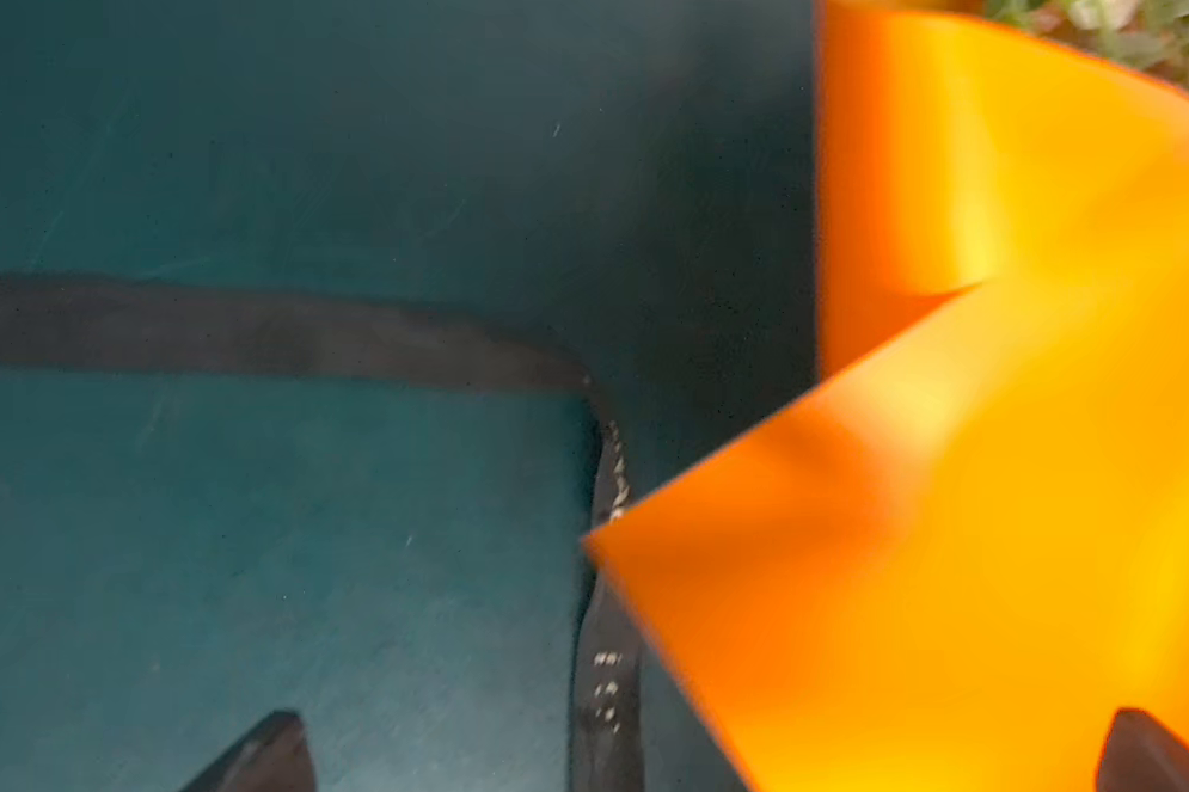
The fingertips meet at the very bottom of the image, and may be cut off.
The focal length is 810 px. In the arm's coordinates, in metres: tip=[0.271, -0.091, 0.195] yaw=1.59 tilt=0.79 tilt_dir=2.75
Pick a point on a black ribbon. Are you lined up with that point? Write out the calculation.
Black ribbon: at (605, 708)
Going straight down, the gripper lands at: (475, 619)
Offset right in the picture ≈ 0.044 m
Offset up in the picture ≈ -0.029 m
Picture right, in the arm's axes = (cos(yaw), sin(yaw)) = (cos(1.59), sin(1.59)) = (-0.019, 1.000)
Picture up, in the arm's axes = (-sin(yaw), cos(yaw)) = (-1.000, -0.019)
Move = offset right × picture right + offset up × picture up = 0.044 × (-0.019, 1.000) + (-0.029) × (-1.000, -0.019) = (0.028, 0.045) m
Goal = tip + move = (0.271, -0.091) + (0.028, 0.045) = (0.299, -0.046) m
Length of the move = √(0.028² + 0.045²) = 0.053 m
Lined up (within 0.02 m)? 0.053 ≥ 0.02, so no
